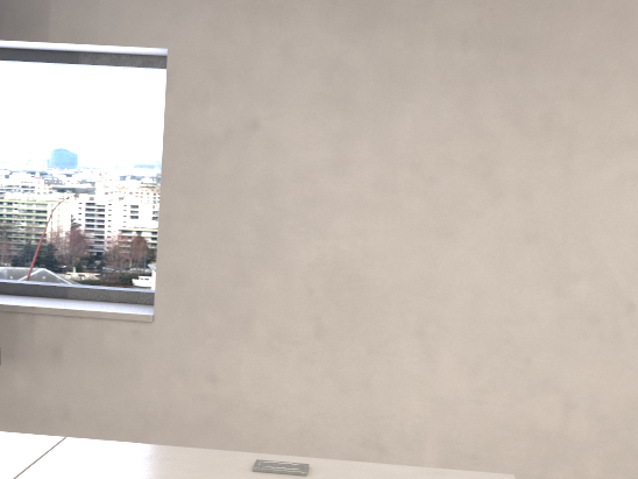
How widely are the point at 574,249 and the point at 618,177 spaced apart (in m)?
0.43

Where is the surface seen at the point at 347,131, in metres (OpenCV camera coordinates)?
(0.15, -0.57, 5.40)

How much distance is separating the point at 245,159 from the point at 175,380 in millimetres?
1245

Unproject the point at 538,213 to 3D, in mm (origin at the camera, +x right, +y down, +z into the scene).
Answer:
(1133, -133, 5357)

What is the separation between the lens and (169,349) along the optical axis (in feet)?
18.2

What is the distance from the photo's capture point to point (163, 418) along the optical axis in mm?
5562

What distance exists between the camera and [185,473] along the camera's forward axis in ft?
10.5

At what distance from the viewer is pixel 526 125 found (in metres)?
5.33

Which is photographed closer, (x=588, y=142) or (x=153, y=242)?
(x=588, y=142)

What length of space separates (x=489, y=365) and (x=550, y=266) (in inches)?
23.8

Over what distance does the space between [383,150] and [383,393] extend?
4.18 ft

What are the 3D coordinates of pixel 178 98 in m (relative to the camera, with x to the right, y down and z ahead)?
(-0.75, -0.75, 5.45)

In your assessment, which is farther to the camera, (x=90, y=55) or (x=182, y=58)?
(x=90, y=55)

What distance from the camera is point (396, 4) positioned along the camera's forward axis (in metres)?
5.34

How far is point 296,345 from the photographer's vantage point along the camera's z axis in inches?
216

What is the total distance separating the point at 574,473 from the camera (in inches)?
214

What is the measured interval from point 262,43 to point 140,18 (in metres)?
0.67

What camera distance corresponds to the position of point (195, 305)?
5.51 m

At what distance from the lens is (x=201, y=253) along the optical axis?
5.50 m

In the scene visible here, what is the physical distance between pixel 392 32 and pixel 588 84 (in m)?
1.04
